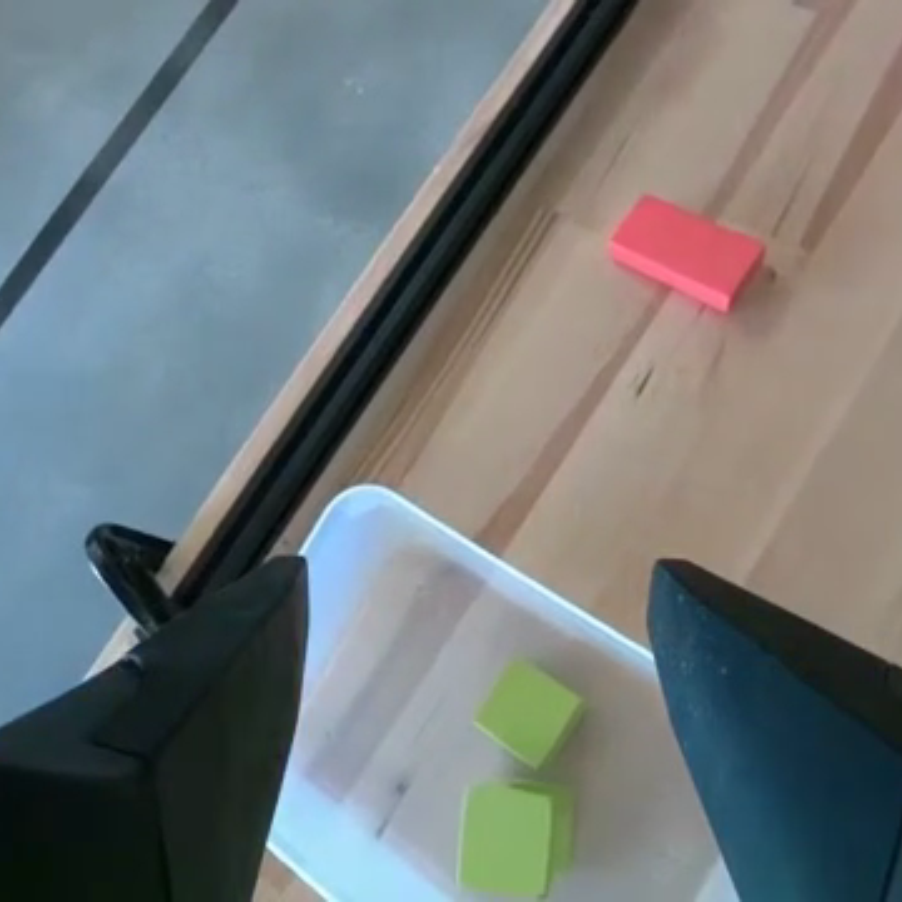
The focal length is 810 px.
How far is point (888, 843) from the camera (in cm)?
6.3
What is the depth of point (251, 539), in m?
0.377
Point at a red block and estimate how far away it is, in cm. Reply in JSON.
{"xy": [672, 246], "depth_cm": 35.5}
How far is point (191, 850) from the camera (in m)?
0.064
